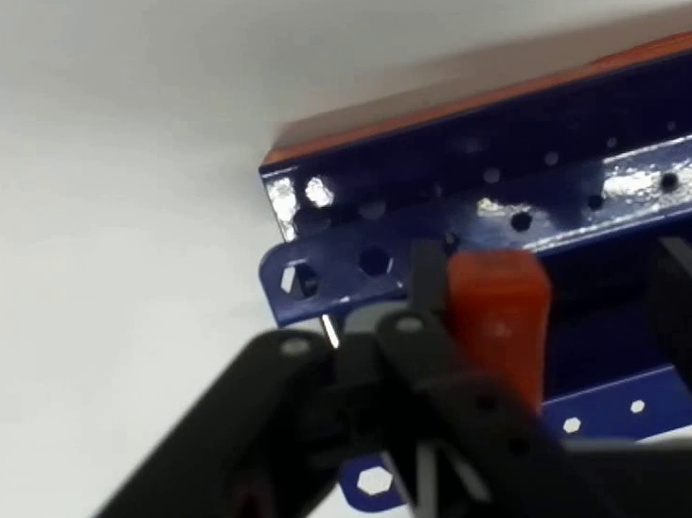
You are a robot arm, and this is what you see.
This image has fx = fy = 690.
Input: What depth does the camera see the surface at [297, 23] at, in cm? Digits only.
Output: 26
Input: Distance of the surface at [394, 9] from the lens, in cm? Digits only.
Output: 26
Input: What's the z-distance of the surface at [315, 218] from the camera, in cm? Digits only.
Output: 23
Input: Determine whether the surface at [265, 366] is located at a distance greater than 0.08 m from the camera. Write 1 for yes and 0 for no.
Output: 1
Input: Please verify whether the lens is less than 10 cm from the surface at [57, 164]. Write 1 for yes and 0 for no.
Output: 0
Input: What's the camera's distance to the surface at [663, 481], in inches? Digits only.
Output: 3
